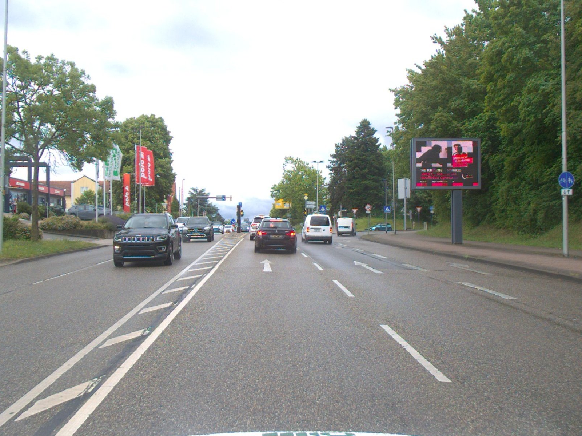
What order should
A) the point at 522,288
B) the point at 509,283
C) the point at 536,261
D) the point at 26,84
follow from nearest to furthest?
the point at 522,288
the point at 509,283
the point at 536,261
the point at 26,84

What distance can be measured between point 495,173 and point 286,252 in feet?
67.1

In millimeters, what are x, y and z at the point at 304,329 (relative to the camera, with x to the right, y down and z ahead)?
(187, 1471, 8117)

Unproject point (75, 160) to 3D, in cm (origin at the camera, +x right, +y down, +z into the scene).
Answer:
(-1089, -279, 2940)

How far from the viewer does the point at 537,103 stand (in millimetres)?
28978

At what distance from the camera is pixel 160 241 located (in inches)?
735

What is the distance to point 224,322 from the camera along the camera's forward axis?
8.52 metres

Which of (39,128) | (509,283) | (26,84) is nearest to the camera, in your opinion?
(509,283)

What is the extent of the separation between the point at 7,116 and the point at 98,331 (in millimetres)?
19913

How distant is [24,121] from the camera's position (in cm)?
2658

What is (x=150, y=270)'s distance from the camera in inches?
698

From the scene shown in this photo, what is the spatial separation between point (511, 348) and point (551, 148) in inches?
1161

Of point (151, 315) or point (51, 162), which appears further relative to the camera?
point (51, 162)

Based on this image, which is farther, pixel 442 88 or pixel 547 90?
pixel 442 88

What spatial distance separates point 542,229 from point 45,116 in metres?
27.6

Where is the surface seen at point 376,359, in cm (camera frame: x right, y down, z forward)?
(94, 147, 646)

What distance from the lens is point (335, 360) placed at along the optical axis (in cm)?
629

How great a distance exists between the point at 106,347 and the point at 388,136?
4664 centimetres

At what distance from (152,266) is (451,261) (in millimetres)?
10898

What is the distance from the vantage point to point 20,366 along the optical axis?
6.12 m

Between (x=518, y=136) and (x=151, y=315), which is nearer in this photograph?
(x=151, y=315)

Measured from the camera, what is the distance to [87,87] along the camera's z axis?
25660mm

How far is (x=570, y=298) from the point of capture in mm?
11969
